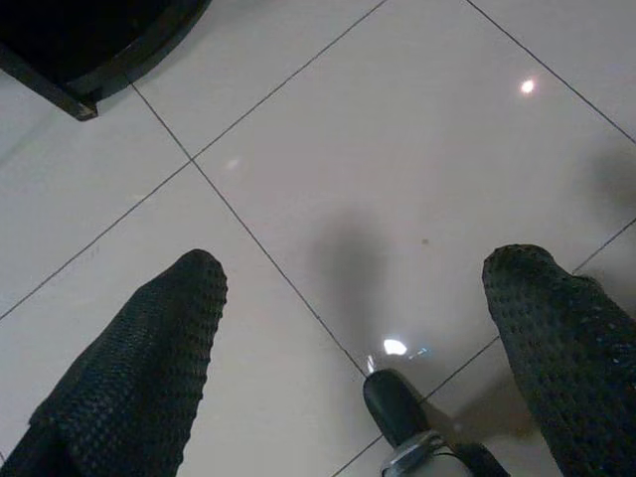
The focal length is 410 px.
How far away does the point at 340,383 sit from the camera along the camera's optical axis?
2.002 ft

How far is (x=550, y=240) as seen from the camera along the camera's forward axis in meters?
0.61

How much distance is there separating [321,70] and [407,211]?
300 mm

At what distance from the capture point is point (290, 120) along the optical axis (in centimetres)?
70.7

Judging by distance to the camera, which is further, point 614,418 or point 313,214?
point 313,214

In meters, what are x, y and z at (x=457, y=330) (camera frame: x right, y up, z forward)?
(0.205, -0.137, 0.602)

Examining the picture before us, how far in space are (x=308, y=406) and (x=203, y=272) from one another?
57.9cm

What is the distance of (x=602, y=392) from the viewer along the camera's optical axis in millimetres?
61

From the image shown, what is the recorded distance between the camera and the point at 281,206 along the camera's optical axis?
680mm

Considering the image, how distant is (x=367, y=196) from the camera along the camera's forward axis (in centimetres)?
66.0

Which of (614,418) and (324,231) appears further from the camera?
(324,231)

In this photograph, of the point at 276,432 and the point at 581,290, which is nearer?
the point at 581,290

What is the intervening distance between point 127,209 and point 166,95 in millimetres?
225

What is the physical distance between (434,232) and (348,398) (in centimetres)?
28.8

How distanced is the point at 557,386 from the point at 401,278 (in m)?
0.57

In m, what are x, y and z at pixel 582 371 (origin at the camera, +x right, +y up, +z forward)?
(0.042, -0.021, 0.064)

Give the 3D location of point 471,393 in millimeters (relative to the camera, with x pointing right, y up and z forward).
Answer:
(223, -227, 593)

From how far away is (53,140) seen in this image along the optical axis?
0.78 meters

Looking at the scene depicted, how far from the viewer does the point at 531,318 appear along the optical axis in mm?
79

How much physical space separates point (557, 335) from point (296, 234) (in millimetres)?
603

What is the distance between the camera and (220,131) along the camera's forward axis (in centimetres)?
72.2
